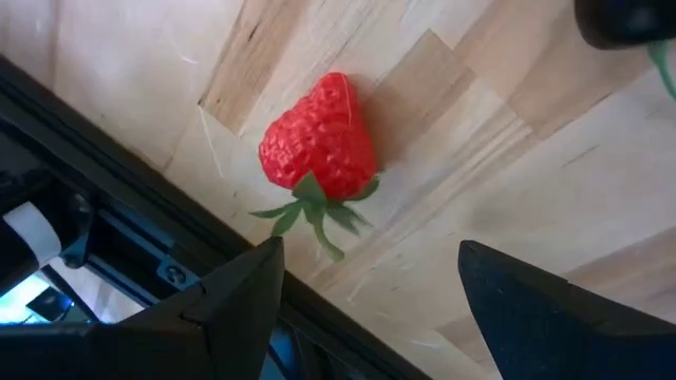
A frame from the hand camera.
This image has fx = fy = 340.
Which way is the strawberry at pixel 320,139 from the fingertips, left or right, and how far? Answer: Seen from the wrist camera, the strawberry at pixel 320,139 is offset from the fingertips by 1.5cm to the left.
